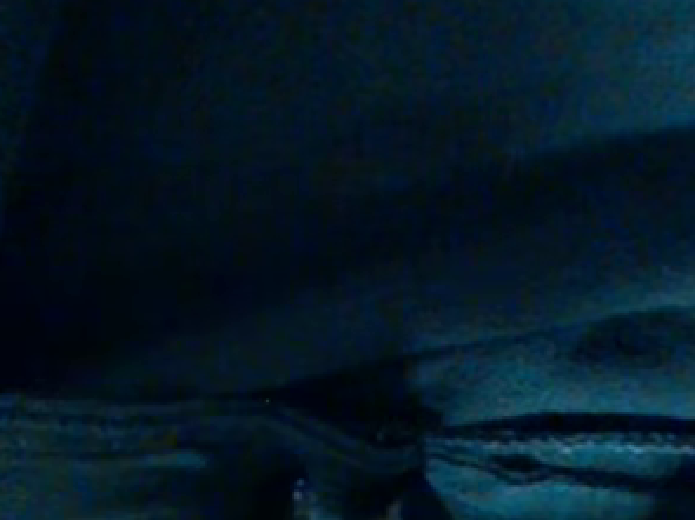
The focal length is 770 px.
Operator: How far off is the point at (17, 118) from whoever took this picture, in m?
Robot: 0.074
Operator: What's the distance to the point at (213, 347) from the camera position, in m?
Robot: 0.085
Operator: Is the point at (232, 441) more than 0.06 m from where the picture was taken? Answer yes or no.
Robot: yes
Operator: What distance is the point at (446, 128) from the camera at, in m?
Robot: 0.079
Operator: Depth of the point at (161, 321) from the viewer, in m?
Robot: 0.084
Operator: Any idea how far the point at (446, 128) is from the point at (121, 161), in m?
Robot: 0.034
